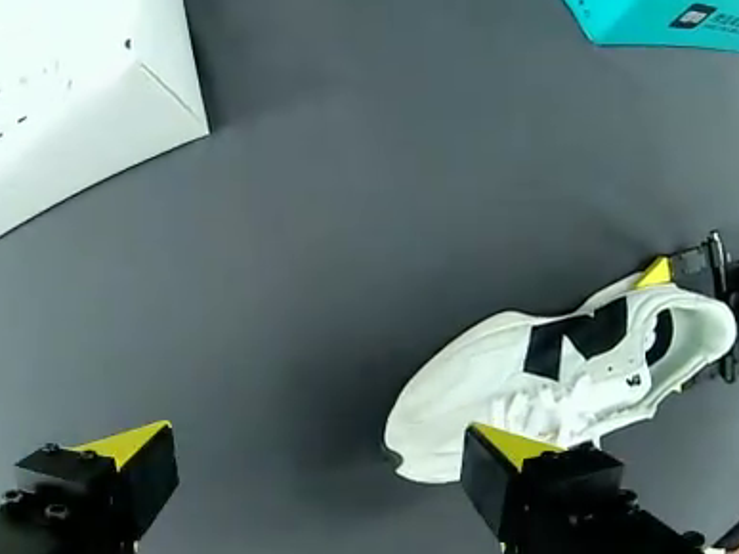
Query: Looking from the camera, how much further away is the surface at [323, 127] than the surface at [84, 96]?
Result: My estimate is 13.6 centimeters.
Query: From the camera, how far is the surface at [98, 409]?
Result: I'd estimate 30.8 centimeters.
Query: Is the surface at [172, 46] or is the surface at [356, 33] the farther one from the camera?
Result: The surface at [356, 33] is further.
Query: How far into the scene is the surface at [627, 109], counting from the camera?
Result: That's 32.8 centimeters.
